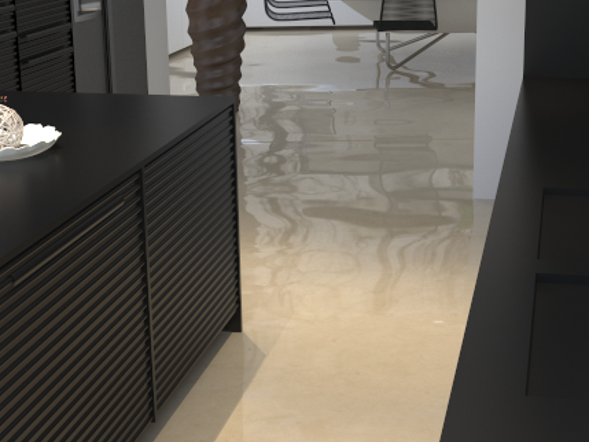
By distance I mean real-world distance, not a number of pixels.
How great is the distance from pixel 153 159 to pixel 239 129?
4.41 metres

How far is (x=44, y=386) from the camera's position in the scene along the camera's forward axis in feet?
8.98

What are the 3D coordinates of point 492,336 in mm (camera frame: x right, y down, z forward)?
(327, 192, 2008)

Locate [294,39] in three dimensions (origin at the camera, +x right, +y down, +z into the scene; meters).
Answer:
(0.00, -1.78, 11.87)

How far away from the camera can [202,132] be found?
3.84 meters

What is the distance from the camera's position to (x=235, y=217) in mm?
4268

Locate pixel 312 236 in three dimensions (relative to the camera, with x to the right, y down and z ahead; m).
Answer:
(0.08, 0.07, 5.50)

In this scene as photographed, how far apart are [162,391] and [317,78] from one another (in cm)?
630

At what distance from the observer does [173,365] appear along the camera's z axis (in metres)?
3.65

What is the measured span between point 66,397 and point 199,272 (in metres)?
1.08

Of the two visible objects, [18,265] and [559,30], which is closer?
[18,265]

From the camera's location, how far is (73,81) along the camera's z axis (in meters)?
6.34

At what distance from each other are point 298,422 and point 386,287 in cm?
125

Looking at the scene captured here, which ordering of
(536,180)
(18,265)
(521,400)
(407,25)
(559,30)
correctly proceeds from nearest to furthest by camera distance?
(521,400) < (18,265) < (536,180) < (559,30) < (407,25)

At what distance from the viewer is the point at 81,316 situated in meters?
2.93

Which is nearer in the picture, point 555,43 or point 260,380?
point 260,380

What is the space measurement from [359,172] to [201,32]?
1975 millimetres

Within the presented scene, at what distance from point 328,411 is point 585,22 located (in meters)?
1.72

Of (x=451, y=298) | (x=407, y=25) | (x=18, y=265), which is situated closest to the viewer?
(x=18, y=265)

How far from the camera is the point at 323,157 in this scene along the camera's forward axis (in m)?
7.01

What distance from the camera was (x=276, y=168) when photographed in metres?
6.77

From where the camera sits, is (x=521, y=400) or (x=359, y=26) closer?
(x=521, y=400)

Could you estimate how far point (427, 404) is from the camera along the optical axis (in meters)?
3.77
